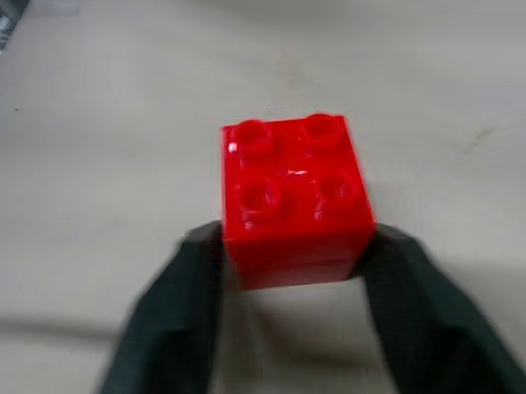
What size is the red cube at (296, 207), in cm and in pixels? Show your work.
Real span ≈ 4.7 cm
Edges: (288, 120), (303, 283)
Span in pixels = √((303 - 288)² + (283 - 120)²) = 164 px
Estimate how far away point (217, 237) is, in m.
0.092
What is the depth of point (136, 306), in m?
0.065
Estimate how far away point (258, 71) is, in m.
0.152
